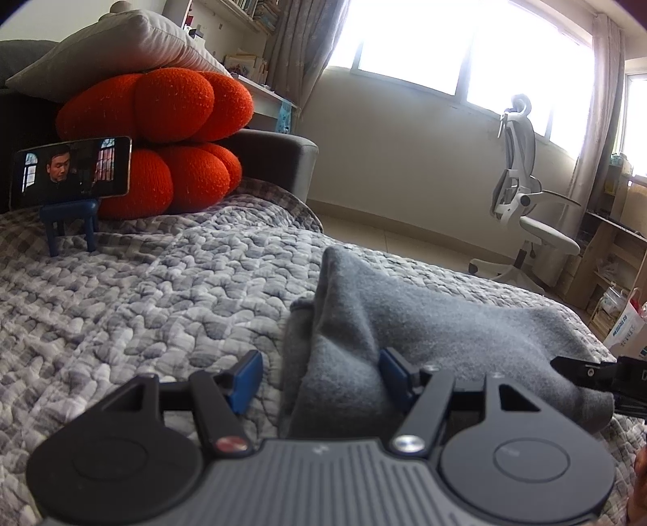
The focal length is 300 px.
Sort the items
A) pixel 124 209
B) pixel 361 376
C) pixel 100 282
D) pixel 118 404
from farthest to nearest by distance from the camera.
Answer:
pixel 124 209
pixel 100 282
pixel 361 376
pixel 118 404

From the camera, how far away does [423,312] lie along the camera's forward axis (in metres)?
0.17

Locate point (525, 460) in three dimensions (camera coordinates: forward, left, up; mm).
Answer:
(45, -44, -38)

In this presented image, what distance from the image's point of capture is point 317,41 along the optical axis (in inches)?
58.81

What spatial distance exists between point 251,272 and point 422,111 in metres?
2.04

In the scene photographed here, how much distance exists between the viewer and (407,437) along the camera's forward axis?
2.39 inches

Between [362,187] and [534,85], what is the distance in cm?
166.5

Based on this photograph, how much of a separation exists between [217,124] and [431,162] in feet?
6.04

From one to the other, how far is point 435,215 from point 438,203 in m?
0.10

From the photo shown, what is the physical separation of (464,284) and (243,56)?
189.9 cm

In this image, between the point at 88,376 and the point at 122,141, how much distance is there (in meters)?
0.28

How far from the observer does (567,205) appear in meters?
1.61

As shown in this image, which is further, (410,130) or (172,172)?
(410,130)

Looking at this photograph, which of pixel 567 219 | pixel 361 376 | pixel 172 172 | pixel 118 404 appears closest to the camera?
pixel 118 404

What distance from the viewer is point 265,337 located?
0.618 ft

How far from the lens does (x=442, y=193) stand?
194.3cm

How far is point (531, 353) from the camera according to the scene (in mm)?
145

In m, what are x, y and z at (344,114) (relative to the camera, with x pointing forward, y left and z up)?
(1.822, -0.164, 1.165)

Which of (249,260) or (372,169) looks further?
(372,169)

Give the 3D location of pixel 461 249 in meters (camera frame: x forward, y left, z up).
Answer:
(2.062, -1.051, 0.267)

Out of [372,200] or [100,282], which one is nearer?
[100,282]

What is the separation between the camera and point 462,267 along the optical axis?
1770 millimetres

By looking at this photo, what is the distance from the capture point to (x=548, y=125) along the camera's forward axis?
5.073 feet
